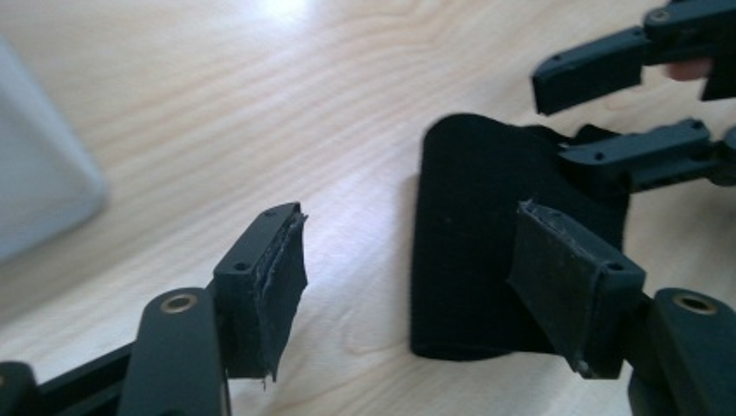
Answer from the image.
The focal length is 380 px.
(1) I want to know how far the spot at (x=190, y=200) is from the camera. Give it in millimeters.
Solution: about 146 millimeters
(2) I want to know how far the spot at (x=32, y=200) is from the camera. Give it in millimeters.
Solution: about 116 millimeters
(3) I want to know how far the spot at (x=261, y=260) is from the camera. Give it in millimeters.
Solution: about 75 millimeters
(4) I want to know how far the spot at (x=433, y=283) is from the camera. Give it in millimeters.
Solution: about 135 millimeters
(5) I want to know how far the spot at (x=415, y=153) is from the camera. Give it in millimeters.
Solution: about 175 millimeters
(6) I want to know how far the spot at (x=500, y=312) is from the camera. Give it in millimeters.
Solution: about 110 millimeters
